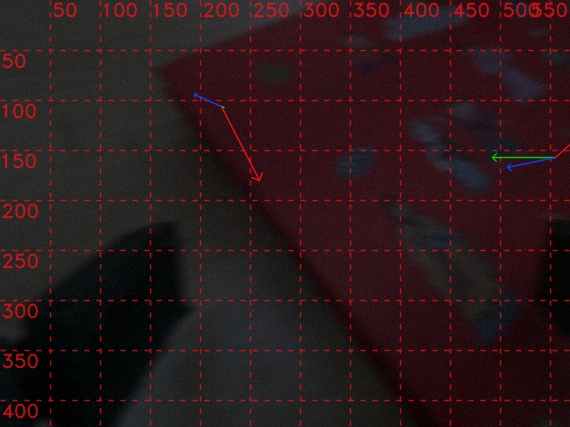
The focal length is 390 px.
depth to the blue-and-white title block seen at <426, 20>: 158mm
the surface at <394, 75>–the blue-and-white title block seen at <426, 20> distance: 43mm
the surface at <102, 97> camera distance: 170mm
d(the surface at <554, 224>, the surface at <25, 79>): 203mm
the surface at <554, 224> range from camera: 79mm
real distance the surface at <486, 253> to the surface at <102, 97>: 162mm
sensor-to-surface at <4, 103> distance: 165mm
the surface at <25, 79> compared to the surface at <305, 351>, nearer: the surface at <305, 351>
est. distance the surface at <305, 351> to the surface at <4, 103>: 155mm
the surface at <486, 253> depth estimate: 97mm
